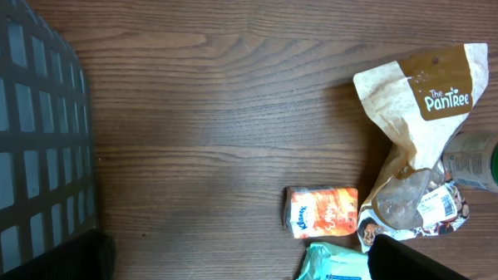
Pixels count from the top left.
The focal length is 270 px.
Input: What's the left-right and up-down distance between where the gripper is pointing and the teal wipes pack (mm)?
Output: right by 104 / down by 184
Input: How far does the camera sit from the tan Pantree pouch (mm)? Just the number.
Output: 247
Input: Calculate the tool-frame translation, excluding approach, that aligns the gripper with the tan Pantree pouch. Measure in mm.
Output: right by 167 / up by 12
Input: Is the gripper more to the left than the orange packet is? Write 1 for yes and 0 for no.
Output: 1
Input: What's the lateral misalignment of the white barcode label at column 436, row 208 relative to the jaws (mm)?
Output: right by 224
